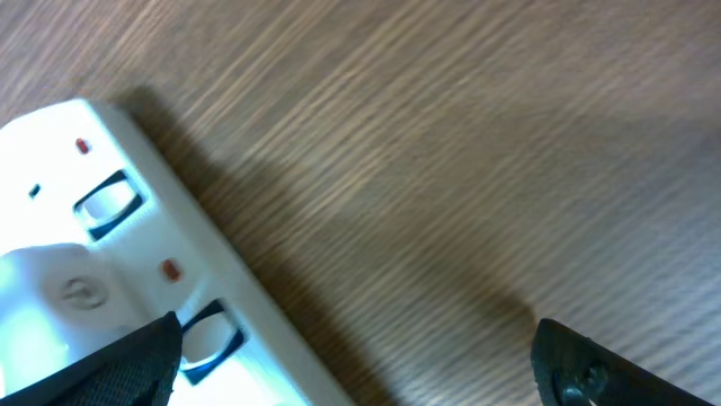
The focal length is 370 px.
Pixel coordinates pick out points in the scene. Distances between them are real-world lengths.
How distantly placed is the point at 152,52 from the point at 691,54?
0.169 m

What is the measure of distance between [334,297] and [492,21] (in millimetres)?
94

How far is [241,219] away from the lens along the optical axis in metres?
0.126

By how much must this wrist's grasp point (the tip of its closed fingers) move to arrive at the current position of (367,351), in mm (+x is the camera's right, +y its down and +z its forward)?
(4, 11, 18)

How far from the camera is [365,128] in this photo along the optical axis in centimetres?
11.4

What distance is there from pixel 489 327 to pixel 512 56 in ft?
0.251

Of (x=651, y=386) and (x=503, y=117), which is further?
(x=503, y=117)

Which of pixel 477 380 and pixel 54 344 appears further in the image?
pixel 477 380

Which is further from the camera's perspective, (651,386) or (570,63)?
(570,63)

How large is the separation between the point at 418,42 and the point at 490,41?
0.81 inches

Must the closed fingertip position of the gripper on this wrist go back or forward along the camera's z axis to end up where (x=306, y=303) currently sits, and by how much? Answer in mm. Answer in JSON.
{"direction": "forward", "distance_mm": 24}

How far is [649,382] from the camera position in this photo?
0.204 feet

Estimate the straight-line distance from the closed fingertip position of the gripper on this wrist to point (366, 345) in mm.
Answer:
20

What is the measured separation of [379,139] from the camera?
11.2cm

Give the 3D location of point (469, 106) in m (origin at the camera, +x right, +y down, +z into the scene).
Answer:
(0.032, -0.028, 0.105)

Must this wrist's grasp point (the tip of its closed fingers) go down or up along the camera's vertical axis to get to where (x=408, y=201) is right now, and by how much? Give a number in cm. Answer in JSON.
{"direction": "up", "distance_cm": 3.5}

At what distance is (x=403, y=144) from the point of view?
0.362 ft

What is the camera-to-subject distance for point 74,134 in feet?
0.399

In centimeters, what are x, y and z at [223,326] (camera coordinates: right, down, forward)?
(-3.8, 3.6, 10.5)

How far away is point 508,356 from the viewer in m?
0.101

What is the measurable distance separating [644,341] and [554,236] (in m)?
0.033

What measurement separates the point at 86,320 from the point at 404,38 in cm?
11.2

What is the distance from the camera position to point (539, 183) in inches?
3.92

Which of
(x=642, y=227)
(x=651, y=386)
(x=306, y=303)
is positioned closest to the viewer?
(x=651, y=386)

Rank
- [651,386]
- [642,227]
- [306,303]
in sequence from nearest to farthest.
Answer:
[651,386], [642,227], [306,303]

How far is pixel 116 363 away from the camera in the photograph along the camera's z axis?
7.0cm

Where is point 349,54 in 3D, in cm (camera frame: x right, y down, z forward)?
(-0.2, -4.7, 11.6)
